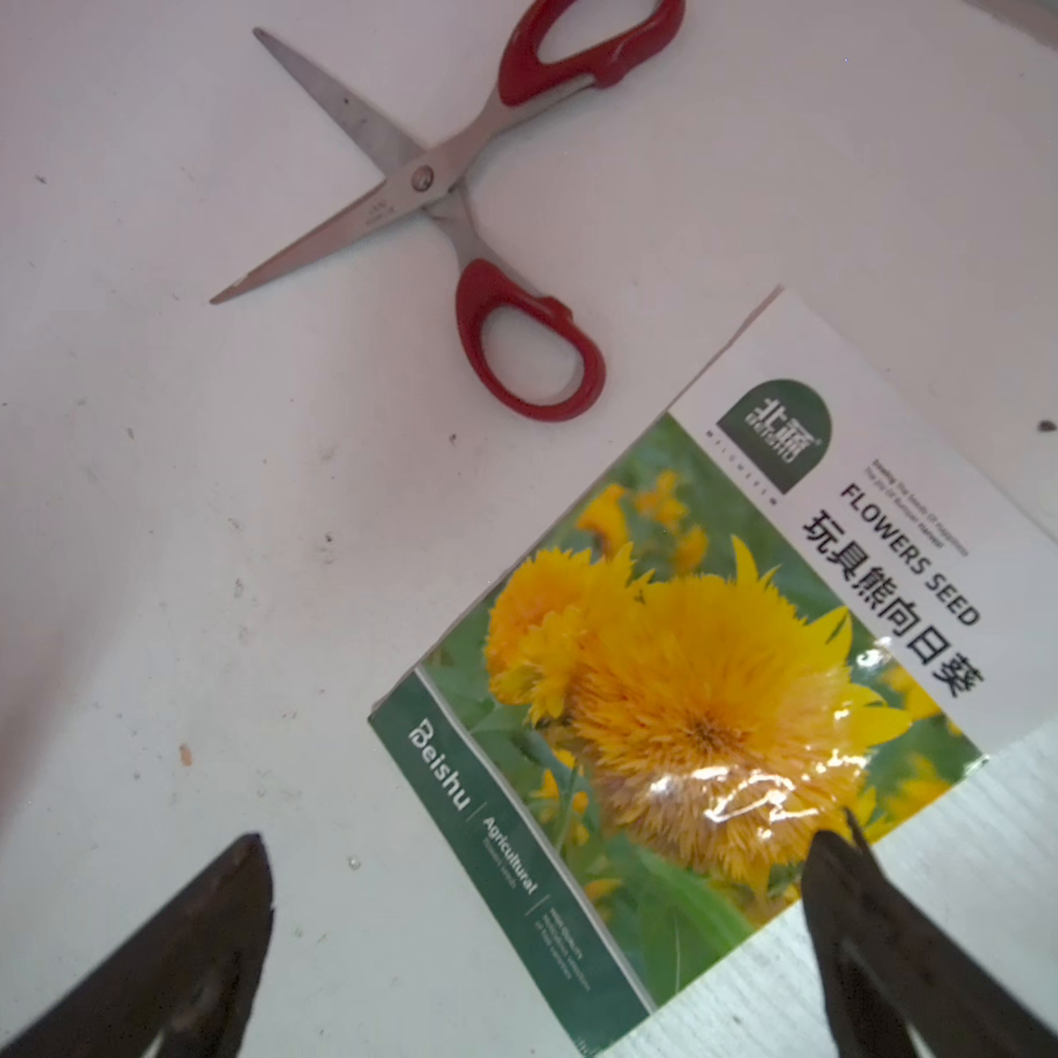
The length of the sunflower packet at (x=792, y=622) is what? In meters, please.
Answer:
0.178 m
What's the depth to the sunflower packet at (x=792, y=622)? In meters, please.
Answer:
0.158 m
